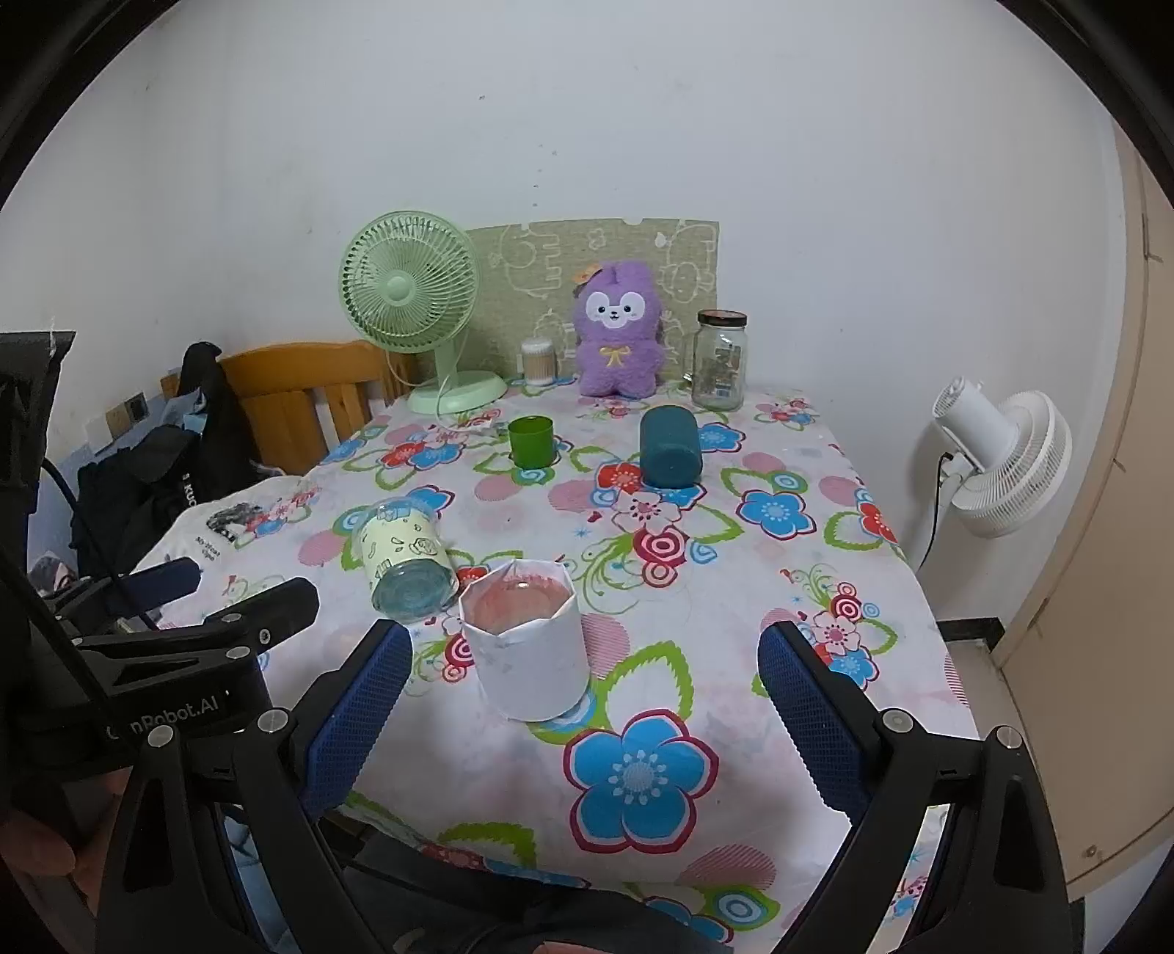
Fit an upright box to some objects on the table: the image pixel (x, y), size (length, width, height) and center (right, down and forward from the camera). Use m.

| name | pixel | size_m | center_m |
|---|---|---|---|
| white paper-wrapped cup | [535, 670] | [0.059, 0.035, 0.077] | [-0.029, 0.106, 0.232] |

